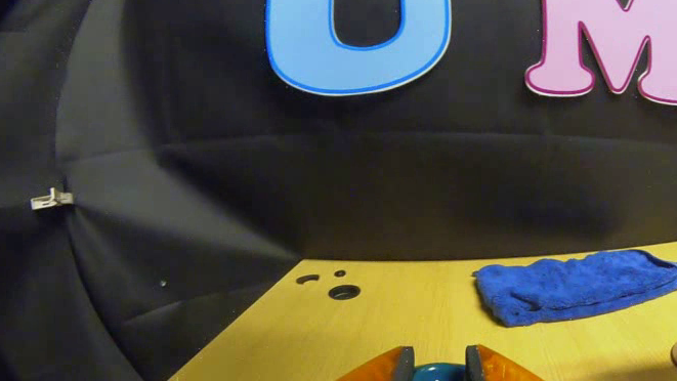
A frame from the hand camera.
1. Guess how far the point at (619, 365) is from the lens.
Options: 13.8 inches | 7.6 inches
7.6 inches
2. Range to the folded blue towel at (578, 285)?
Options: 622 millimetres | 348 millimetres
348 millimetres
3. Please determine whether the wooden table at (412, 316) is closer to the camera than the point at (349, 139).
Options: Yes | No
Yes
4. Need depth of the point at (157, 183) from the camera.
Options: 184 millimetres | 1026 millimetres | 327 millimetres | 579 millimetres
579 millimetres
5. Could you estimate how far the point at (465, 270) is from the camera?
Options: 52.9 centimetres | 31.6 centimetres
52.9 centimetres
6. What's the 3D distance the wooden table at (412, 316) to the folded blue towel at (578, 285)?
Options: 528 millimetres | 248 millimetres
248 millimetres
